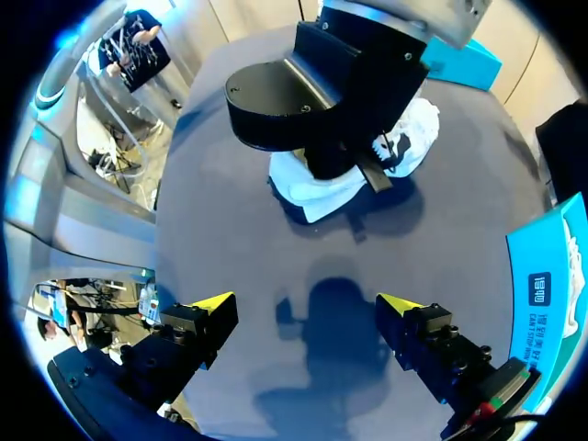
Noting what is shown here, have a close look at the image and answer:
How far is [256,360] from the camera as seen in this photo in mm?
220

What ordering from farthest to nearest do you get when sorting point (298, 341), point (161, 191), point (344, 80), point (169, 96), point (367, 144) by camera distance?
1. point (169, 96)
2. point (161, 191)
3. point (298, 341)
4. point (367, 144)
5. point (344, 80)

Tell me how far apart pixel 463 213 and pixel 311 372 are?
32.2 centimetres

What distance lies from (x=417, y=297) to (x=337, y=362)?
136 millimetres

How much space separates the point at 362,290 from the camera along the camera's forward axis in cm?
22.7

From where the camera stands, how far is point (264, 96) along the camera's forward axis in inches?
3.13

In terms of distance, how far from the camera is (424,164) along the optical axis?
254 millimetres

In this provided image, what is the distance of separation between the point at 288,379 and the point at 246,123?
0.966 feet

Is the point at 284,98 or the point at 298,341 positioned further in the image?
the point at 298,341

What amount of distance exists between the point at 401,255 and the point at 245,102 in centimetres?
23.9

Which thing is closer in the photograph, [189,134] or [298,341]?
[298,341]

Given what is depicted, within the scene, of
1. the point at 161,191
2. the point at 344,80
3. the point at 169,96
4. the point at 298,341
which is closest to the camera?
the point at 344,80

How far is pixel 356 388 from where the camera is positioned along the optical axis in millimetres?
191

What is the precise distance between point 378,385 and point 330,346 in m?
0.099

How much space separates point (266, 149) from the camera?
99mm

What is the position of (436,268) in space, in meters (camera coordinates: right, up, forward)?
(0.179, -0.059, 0.217)

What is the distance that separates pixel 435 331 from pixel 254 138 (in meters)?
0.129

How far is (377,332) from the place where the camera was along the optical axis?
0.211 metres

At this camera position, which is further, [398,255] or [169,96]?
[169,96]

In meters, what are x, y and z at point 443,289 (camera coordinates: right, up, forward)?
(0.190, -0.088, 0.208)

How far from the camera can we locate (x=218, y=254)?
0.266m

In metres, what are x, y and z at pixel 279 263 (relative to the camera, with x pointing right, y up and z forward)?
(-0.035, -0.049, 0.250)

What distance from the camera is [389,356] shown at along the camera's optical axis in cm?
19.8
